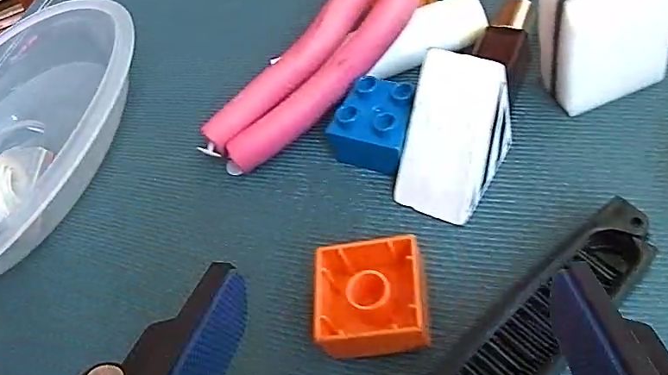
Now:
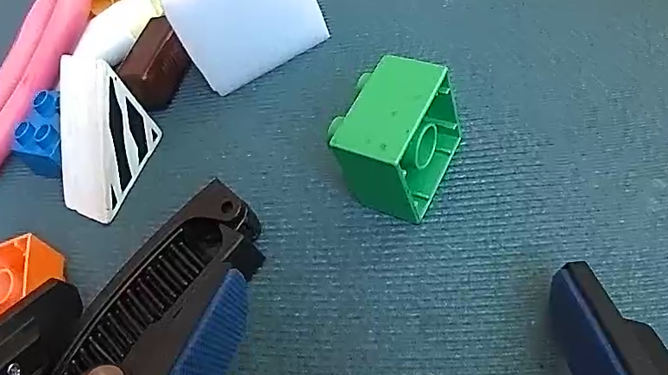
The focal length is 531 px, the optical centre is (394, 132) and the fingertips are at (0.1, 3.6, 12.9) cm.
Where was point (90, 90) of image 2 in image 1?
[480, 91]
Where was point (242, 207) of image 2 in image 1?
[647, 224]
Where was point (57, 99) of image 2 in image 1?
[402, 91]
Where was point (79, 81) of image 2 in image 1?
[458, 79]
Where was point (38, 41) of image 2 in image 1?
[355, 25]
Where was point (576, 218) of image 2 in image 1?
out of view
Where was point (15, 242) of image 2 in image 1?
[390, 242]
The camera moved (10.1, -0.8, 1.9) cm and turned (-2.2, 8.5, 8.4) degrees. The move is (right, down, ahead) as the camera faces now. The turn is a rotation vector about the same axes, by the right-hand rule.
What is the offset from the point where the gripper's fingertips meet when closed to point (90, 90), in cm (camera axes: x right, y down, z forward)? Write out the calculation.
Match in image 1: (480, 91)
Lens distortion: too large to triangulate
Depth ≈ 15.9 cm
Right of the camera ≈ -10.4 cm
Down from the camera ≈ -1.4 cm
From the fingertips = (right, down, depth) - fingertips = (-10.4, -1.4, 15.9) - (0.1, 3.6, 12.9) = (-10.5, -5.0, 3.0) cm
Is that point where the fingertips would close? no
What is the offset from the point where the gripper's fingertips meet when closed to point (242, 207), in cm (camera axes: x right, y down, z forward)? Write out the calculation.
Match in image 1: (647, 224)
Lens distortion: too large to triangulate
Depth ≈ 14.2 cm
Right of the camera ≈ -4.2 cm
Down from the camera ≈ 2.1 cm
From the fingertips = (right, down, depth) - fingertips = (-4.2, 2.1, 14.2) - (0.1, 3.6, 12.9) = (-4.3, -1.5, 1.3) cm
Is that point where the fingertips would close? no
